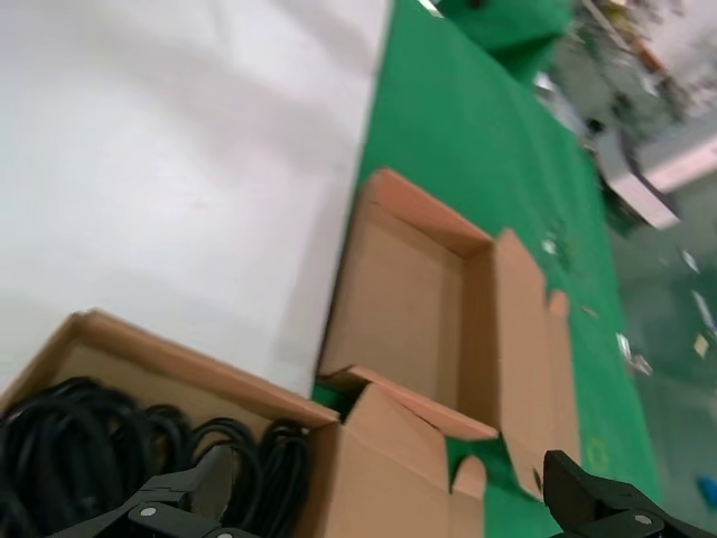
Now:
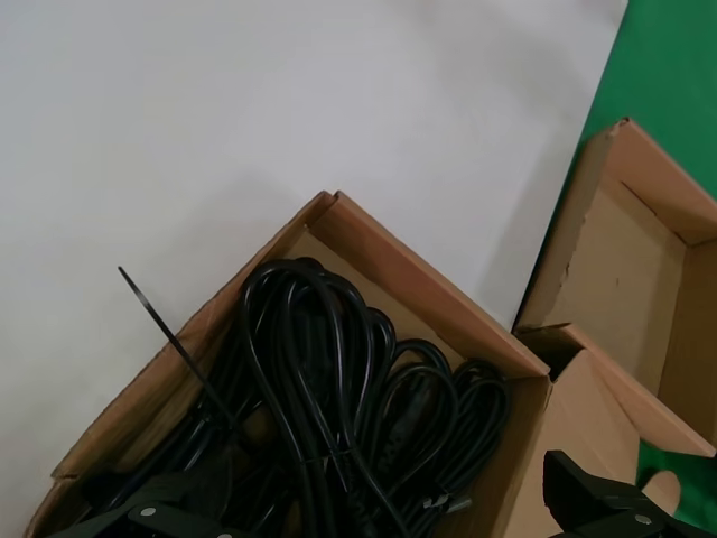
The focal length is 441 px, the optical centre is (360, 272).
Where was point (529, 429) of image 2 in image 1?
[329, 474]
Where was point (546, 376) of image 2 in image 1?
[336, 421]
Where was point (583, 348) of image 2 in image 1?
[370, 382]
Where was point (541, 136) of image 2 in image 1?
[317, 191]
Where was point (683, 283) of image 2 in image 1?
[463, 290]
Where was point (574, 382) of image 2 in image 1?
[367, 415]
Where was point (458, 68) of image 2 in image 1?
[225, 144]
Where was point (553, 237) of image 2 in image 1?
[340, 282]
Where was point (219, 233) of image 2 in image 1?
out of view
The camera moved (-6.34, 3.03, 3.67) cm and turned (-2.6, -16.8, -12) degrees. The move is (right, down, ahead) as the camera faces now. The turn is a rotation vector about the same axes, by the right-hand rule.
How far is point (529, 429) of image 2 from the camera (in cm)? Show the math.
In image 1: (329, 474)
Lens distortion: small
Corrected for the turn = (329, 474) rotated by (2.6, 16.8, 12) degrees = (419, 455)
Disparity in x = 419 - 529 = -110 px
Pixels from centre = 419 - 360 = 59 px
Depth = (focal length × move right - pixels from centre × move ahead) / disparity = (441 × (-6.34) - 59 × 3.67) / (-110) = (-2795.94 - 216.53) / (-110) = -3012.47 / (-110) = 27.4 cm
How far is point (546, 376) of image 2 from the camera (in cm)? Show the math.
In image 1: (336, 421)
Lens distortion: small
Corrected for the turn = (336, 421) rotated by (2.6, 16.8, 12) degrees = (437, 407)
Disparity in x = 437 - 546 = -109 px
Pixels from centre = 437 - 360 = 77 px
Depth = (focal length × move right - pixels from centre × move ahead) / disparity = (441 × (-6.34) - 77 × 3.67) / (-109) = (-2795.94 - 282.59) / (-109) = -3078.53 / (-109) = 28.2 cm
